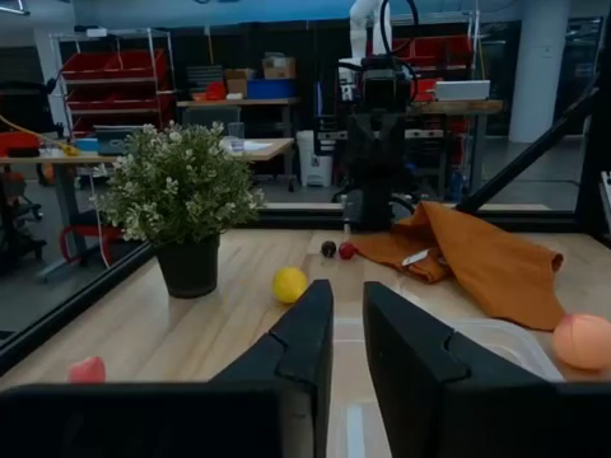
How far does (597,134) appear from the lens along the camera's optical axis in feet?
2.168

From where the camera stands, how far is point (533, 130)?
5461 mm

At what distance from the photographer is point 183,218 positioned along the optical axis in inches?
17.93

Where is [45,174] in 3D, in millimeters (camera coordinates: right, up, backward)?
(-2664, 554, -4226)

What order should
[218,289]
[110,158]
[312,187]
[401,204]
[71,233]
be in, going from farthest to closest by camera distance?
[312,187]
[71,233]
[110,158]
[401,204]
[218,289]

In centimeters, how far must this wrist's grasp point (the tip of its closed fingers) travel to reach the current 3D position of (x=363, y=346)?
33.2

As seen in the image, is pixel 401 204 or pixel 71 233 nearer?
pixel 401 204

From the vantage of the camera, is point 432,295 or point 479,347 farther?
point 432,295

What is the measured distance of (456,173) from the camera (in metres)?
3.756

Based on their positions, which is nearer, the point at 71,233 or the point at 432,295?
the point at 432,295

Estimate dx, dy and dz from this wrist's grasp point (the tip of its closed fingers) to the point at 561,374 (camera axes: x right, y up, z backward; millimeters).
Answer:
(223, -113, -259)

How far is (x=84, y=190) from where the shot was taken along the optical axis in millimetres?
3648

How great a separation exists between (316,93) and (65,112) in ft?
10.008

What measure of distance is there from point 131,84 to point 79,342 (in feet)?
17.851

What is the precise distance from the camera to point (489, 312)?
0.467m

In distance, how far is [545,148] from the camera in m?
0.680

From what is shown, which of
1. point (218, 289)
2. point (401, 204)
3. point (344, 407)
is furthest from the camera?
point (401, 204)

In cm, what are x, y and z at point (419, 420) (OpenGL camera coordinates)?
(1.9, -3.2, -6.8)

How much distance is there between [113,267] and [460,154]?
368.2cm

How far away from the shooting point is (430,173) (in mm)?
3751

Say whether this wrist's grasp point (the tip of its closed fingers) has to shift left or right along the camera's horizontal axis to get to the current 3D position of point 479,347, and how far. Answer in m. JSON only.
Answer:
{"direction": "right", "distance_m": 0.018}

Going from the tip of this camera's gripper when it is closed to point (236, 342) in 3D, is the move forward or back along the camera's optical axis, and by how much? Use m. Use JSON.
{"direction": "forward", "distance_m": 0.331}

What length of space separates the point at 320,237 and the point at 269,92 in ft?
14.987

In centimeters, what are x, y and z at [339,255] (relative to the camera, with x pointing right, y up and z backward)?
(5.4, -4.2, -66.1)

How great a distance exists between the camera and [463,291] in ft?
1.714

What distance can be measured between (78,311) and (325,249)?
0.351 m

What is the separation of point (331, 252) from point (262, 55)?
5049mm
